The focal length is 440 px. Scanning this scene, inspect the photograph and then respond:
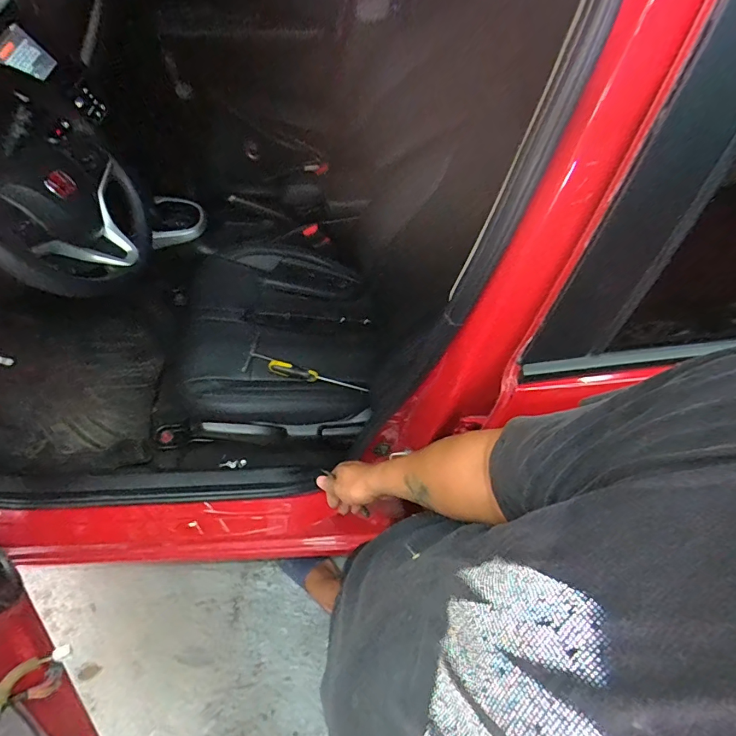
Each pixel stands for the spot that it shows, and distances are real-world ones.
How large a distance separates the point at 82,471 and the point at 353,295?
0.842 m

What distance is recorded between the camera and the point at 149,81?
1.596 metres

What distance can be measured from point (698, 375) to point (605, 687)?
0.492 ft

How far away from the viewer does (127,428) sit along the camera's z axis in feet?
4.124

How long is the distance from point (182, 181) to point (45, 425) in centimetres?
100.6

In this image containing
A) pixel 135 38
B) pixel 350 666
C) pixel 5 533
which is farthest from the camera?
pixel 135 38

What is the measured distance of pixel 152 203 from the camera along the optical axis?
4.070ft

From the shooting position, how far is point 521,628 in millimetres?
221

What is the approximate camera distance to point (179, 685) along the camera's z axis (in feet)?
3.802

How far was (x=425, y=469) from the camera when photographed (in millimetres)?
504

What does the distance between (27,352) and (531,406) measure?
137.5cm

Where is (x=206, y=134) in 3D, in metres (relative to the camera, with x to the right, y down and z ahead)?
(-0.607, -0.875, 1.643)

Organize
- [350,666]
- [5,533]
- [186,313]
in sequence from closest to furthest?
[350,666] → [5,533] → [186,313]

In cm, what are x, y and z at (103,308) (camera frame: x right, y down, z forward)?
(-78.7, -17.6, 130.1)

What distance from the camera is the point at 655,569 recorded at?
0.595 feet

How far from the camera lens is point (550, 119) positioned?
0.360m

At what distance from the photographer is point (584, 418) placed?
289 millimetres

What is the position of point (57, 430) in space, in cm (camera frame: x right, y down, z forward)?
(-90.1, 18.0, 127.0)

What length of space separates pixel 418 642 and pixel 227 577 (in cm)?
114.6

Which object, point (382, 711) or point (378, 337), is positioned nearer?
point (382, 711)

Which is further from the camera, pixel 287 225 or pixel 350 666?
pixel 287 225
